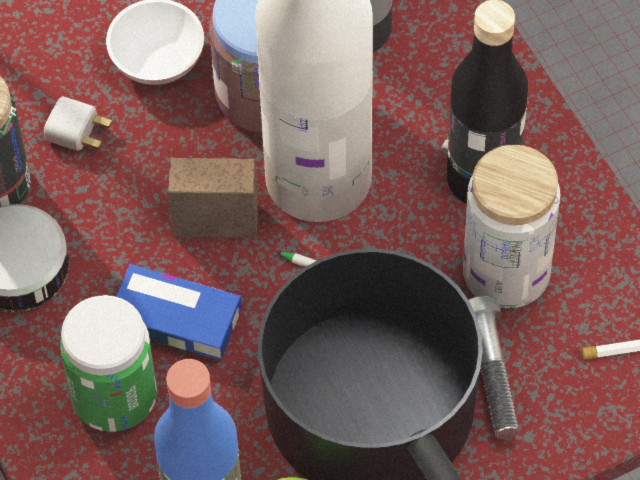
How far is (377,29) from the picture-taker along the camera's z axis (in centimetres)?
224.6

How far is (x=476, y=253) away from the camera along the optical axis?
2089 mm

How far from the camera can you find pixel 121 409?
206.0 cm

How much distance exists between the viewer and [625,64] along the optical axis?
127.83 inches

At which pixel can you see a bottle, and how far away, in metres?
[485,96], 2.062 metres

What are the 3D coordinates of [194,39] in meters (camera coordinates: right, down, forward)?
(-0.106, -0.169, 2.263)

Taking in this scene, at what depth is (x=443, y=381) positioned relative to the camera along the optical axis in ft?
6.923

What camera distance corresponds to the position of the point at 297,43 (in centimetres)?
198.1

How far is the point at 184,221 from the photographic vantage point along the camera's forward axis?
2.162 m

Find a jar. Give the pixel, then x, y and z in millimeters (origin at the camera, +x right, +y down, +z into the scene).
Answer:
[511, 225], at (146, -11, 2035)

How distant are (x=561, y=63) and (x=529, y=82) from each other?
1005 mm

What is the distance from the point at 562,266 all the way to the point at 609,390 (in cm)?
11.7

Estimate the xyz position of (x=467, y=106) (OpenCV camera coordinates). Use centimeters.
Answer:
(11.4, -10.3, 207.5)

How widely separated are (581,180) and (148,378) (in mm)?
408

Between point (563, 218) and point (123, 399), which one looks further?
point (563, 218)

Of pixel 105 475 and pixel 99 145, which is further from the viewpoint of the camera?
pixel 99 145

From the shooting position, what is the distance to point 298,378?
6.934 feet

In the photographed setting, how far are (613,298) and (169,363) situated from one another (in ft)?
1.180
